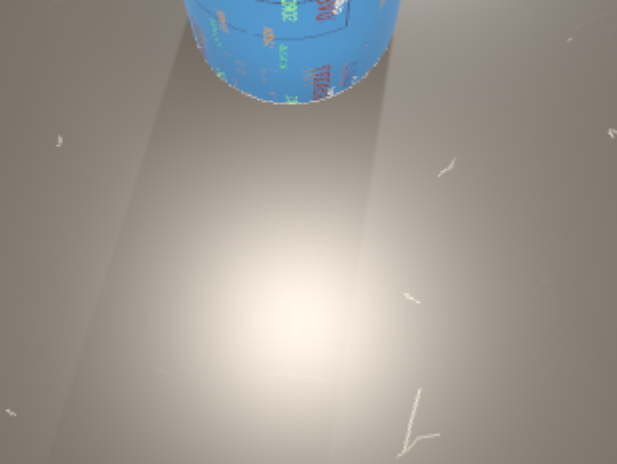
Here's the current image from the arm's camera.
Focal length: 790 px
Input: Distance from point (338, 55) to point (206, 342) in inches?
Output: I'd say 3.6 inches.
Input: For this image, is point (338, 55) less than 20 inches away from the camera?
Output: Yes.
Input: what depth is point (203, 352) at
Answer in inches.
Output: I'd estimate 9.3 inches.
